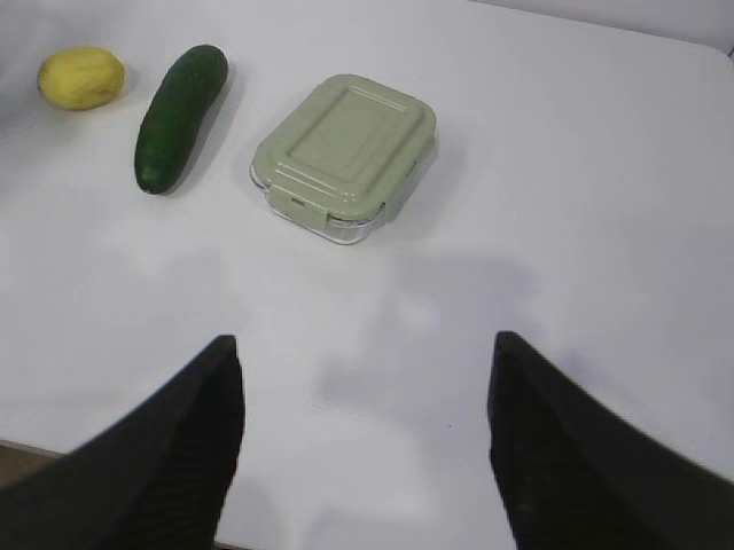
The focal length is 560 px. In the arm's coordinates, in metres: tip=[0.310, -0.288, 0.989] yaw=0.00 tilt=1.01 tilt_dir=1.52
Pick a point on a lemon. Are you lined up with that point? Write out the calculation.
Lemon: at (80, 78)
Spot straight below the gripper: (325, 528)
Gap right in the image ≈ -0.200 m
Gap up in the image ≈ 0.321 m
Image right, in the arm's axes = (cos(yaw), sin(yaw)) = (cos(0.00), sin(0.00)) = (1.000, 0.000)
Image up, in the arm's axes = (-sin(yaw), cos(yaw)) = (0.000, 1.000)
Move = gap right × image right + gap up × image up = -0.200 × (1.000, 0.000) + 0.321 × (0.000, 1.000) = (-0.200, 0.321) m
Goal = tip + move = (0.310, -0.288) + (-0.200, 0.321) = (0.110, 0.033) m
Distance to move = √((-0.200)² + 0.321²) = 0.378 m
Lined up (within 0.02 m)? 0.378 ≥ 0.02, so no
